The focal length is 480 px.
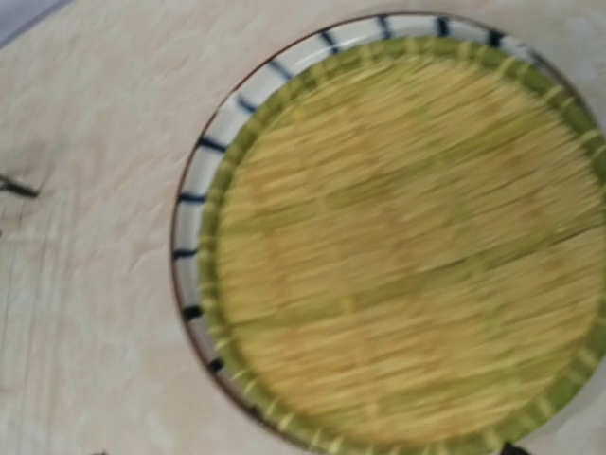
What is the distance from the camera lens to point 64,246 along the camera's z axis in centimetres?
31.7

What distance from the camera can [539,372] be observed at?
0.154 meters

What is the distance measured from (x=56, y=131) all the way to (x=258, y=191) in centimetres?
22.7

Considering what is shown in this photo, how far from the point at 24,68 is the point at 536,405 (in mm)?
470

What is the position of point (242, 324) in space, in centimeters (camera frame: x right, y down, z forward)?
(-2.4, 4.1, 20.4)

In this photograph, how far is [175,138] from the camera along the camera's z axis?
0.980 feet

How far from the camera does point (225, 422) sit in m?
0.238

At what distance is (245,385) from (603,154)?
0.540ft

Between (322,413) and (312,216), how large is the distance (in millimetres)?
83

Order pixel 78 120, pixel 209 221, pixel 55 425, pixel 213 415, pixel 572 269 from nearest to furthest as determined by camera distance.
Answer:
pixel 572 269, pixel 209 221, pixel 213 415, pixel 55 425, pixel 78 120

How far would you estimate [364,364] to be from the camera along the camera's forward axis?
0.185 metres

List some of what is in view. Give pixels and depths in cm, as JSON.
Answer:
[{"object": "striped plate", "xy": [204, 171], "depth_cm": 24.8}, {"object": "yellow-green woven plate", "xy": [407, 256], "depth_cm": 19.3}]

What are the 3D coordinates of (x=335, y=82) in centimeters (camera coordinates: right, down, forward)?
(1.7, -6.6, 21.5)

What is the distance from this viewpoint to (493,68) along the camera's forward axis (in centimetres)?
18.5

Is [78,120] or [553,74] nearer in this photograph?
[553,74]

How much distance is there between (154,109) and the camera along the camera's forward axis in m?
0.313

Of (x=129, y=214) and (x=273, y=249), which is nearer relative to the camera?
(x=273, y=249)

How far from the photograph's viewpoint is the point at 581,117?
0.163 m
